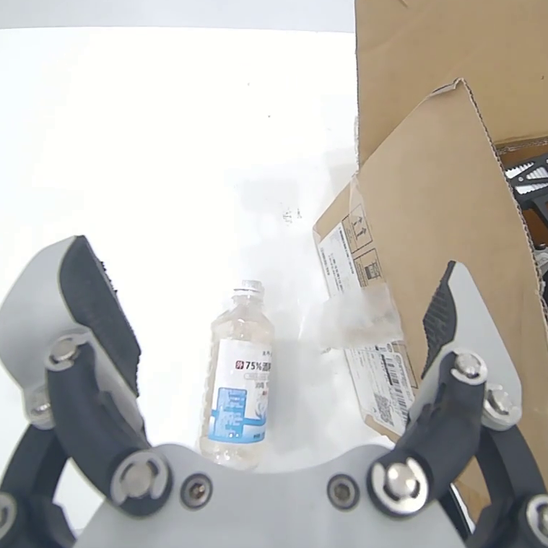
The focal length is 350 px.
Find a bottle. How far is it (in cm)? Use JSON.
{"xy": [242, 333], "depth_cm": 37.1}
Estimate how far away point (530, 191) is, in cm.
26.1
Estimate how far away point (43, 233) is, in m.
0.402
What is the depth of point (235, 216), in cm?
44.5
